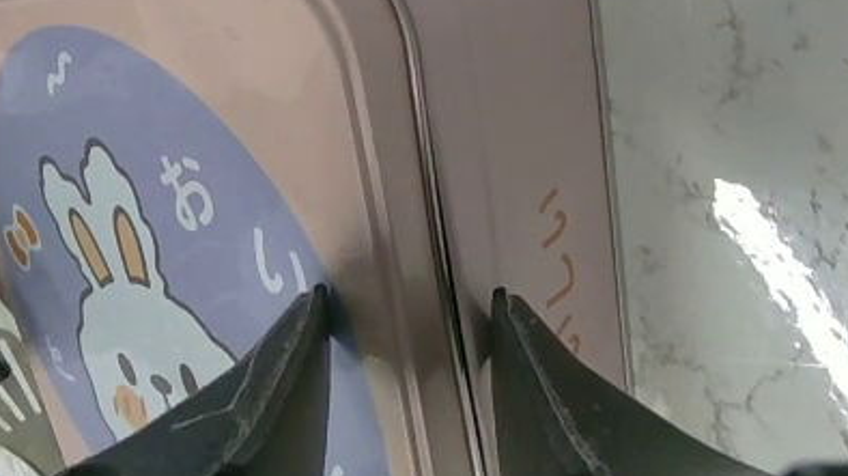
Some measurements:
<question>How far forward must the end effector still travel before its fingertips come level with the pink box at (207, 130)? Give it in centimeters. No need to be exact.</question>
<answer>approx. 3 cm</answer>
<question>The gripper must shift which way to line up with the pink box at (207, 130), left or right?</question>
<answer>left</answer>
